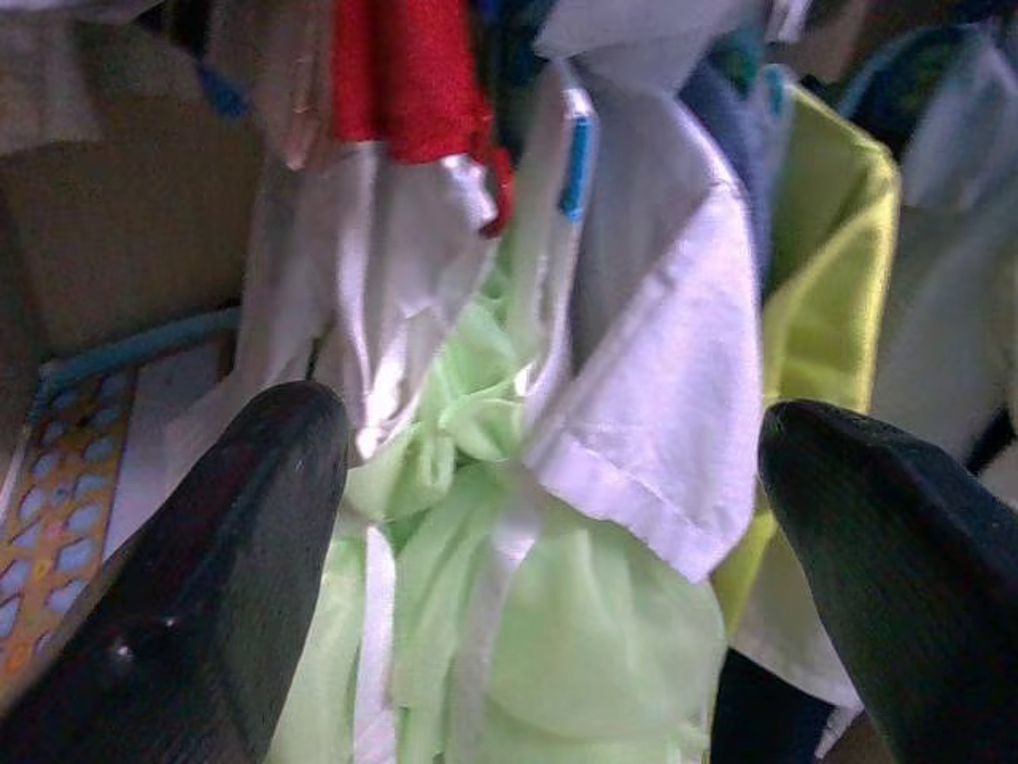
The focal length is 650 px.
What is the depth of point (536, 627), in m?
0.347
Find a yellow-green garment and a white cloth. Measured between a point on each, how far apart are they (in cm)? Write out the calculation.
Yellow-green garment: at (835, 214), depth ≈ 29.7 cm
White cloth: at (644, 444), depth ≈ 30.3 cm
Gap in the image plane ≈ 13.9 cm
Depth gap = 30.3 - 29.7 = 0.6 cm
Distance = sqrt(gap in the image plane^2 + depth gap^2) = sqrt(13.9^2 + 0.6^2) = 13.9 cm
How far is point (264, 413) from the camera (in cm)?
8.6
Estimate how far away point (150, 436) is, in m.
0.605
